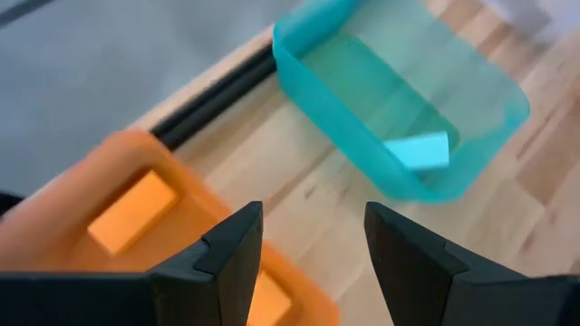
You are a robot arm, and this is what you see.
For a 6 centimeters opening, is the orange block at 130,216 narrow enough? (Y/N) Y
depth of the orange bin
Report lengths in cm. ~20.5 centimeters
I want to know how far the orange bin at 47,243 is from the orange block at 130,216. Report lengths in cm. ~5.6 centimeters
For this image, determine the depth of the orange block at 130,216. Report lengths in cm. ~21.7 centimeters
